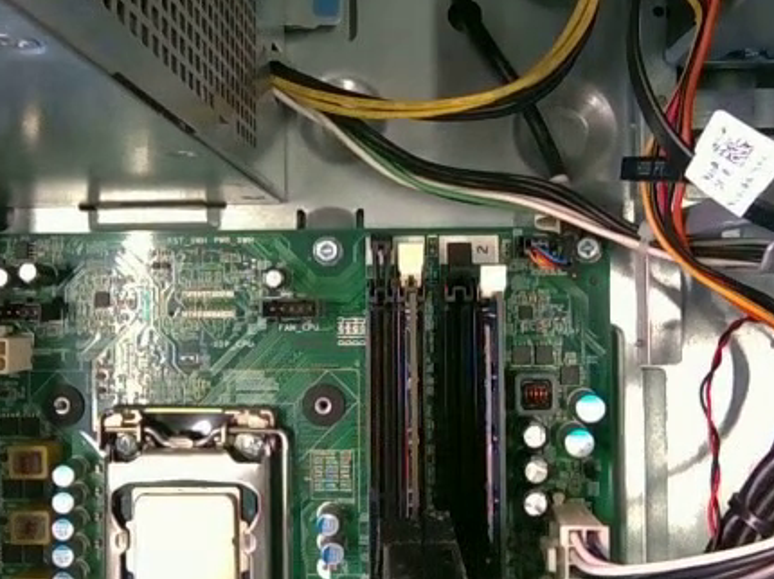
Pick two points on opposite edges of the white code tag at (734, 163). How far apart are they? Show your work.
True size ≈ 1.3 cm
Endpoints: (698, 139), (767, 185)
Apparent size = √((767 - 698)² + (185 - 139)²) = 83 px
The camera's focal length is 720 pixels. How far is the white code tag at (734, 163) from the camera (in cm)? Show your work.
Depth = focal length · true size / apparent size = 720 · 1.3 / 83 = 11.3 cm
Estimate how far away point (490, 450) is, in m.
0.183
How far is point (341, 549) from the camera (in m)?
0.196
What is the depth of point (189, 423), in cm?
19.9
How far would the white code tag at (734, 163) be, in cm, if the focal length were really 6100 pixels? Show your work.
Depth = focal length · true size / apparent size = 6100 · 1.3 / 83 = 95.5 cm
